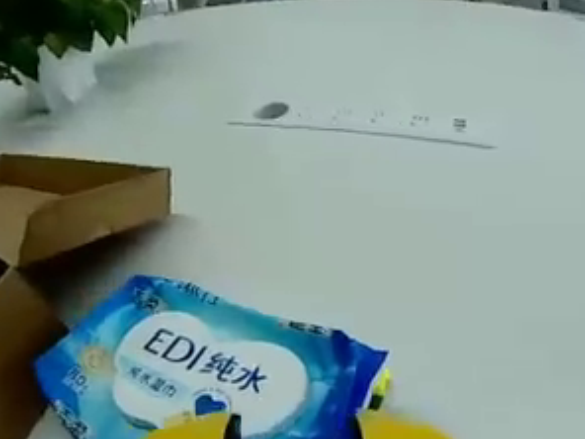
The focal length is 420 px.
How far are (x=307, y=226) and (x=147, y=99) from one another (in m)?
0.396

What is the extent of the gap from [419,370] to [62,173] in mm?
384

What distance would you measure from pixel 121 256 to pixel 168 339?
0.144 m

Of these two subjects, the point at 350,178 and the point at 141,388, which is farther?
the point at 350,178

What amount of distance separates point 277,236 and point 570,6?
2.385 metres

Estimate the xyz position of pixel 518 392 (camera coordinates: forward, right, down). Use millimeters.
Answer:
(196, 128, 97)

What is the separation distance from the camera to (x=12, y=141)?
606 millimetres

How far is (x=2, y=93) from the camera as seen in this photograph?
91.1 cm

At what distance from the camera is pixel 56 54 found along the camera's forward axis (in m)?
0.544

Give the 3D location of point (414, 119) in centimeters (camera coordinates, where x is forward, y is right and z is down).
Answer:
(41.9, 12.8, -10.6)

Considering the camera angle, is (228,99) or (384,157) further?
(228,99)

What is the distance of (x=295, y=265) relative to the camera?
29.6 centimetres

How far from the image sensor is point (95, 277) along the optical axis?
0.320 metres

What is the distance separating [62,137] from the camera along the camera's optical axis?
556 millimetres

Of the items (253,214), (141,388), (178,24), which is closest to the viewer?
(141,388)

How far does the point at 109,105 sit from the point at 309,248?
18.58 inches

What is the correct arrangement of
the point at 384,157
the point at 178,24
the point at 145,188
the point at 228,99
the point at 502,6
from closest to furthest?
1. the point at 145,188
2. the point at 384,157
3. the point at 228,99
4. the point at 502,6
5. the point at 178,24

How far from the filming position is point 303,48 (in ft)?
2.071

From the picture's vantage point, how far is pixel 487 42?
0.572 metres

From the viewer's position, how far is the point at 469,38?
1.934 feet

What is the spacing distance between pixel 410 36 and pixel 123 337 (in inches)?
24.04

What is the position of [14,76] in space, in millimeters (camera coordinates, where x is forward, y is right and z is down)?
(691, -576, -303)

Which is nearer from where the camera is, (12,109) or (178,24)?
(12,109)
